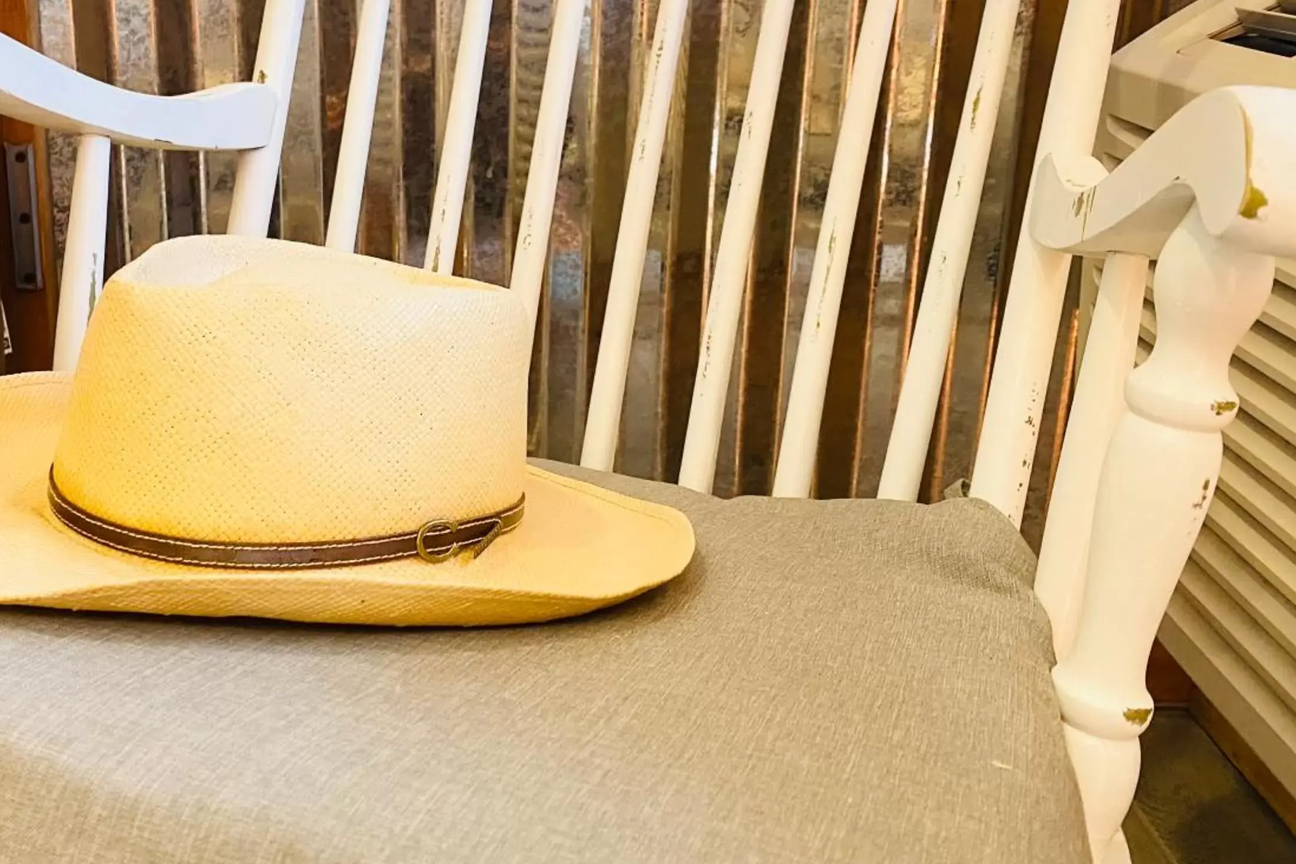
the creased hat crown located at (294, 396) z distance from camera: 0.62 m.
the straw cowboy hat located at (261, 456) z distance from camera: 0.62 m.
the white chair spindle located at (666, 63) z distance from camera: 0.94 m.
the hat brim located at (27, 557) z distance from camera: 0.62 m.
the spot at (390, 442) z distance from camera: 0.63 m.
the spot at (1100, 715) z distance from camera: 0.59 m.
